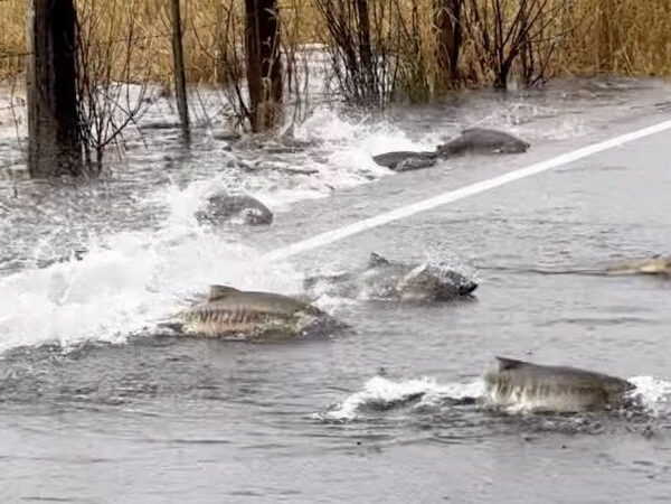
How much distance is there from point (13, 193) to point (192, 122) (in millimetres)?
4183

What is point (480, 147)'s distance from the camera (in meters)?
14.2

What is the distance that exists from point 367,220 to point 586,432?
15.9 ft

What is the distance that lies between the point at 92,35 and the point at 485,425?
7.40 m

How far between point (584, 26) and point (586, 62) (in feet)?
1.33

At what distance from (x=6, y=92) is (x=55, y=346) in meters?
10.2

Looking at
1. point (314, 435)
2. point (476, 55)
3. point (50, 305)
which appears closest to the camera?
point (314, 435)

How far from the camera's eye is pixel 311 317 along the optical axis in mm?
8242

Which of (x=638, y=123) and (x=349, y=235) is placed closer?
(x=349, y=235)

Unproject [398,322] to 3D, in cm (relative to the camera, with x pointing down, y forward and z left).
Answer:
(32, 842, -29)

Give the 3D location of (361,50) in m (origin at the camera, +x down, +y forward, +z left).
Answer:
(-1.81, 16.77, -0.24)

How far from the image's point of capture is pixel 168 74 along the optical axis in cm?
1844

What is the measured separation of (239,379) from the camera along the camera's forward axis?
24.4ft

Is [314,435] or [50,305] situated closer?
[314,435]

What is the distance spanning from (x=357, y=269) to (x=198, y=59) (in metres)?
9.24

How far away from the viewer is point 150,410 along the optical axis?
22.9ft

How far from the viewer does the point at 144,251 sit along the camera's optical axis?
32.7 ft

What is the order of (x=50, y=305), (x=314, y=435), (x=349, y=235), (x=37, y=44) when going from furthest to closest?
(x=37, y=44) > (x=349, y=235) > (x=50, y=305) > (x=314, y=435)

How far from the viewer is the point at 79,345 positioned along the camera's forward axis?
799 cm

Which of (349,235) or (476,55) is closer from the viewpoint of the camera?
(349,235)

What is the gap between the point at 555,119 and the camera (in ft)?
53.7

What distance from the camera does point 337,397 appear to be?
7153 millimetres

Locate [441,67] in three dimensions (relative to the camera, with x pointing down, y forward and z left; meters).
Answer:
(-1.83, 18.46, -1.05)
